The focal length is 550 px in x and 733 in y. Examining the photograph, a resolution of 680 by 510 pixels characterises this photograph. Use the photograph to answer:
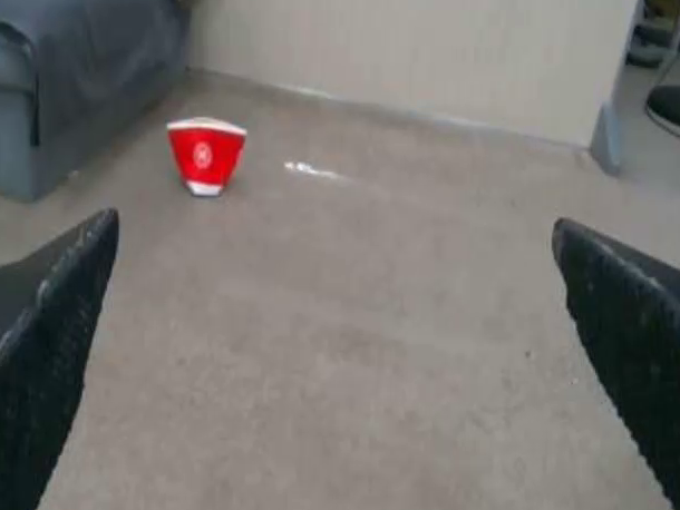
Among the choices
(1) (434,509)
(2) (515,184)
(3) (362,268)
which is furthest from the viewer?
(2) (515,184)

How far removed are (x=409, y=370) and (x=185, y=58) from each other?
3.178ft

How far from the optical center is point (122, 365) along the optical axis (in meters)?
0.66

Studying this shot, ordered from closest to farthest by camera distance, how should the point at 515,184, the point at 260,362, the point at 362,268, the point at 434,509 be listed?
the point at 434,509 → the point at 260,362 → the point at 362,268 → the point at 515,184

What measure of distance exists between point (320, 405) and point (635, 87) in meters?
1.98

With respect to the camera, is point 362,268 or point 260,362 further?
point 362,268

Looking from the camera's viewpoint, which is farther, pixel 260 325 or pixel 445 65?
pixel 445 65

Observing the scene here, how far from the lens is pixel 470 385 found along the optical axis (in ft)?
2.62

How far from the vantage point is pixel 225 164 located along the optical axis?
103.2 centimetres

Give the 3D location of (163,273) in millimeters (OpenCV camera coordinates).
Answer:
(-274, 22, 817)

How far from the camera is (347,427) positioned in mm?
679

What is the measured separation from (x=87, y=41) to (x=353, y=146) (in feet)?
2.09

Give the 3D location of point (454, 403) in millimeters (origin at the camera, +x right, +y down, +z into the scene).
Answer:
(150, 150, 763)

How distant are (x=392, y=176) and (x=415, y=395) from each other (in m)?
0.56

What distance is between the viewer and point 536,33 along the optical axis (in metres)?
1.49

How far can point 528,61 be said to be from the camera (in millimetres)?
1516

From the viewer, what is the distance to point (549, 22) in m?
1.48

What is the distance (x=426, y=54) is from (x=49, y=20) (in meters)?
0.99

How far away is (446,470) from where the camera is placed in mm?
672

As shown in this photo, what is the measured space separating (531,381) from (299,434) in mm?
373

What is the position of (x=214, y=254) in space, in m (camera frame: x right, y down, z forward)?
(-0.209, 0.000, 0.885)

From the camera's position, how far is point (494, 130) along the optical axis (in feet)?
5.19

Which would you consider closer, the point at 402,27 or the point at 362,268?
the point at 362,268
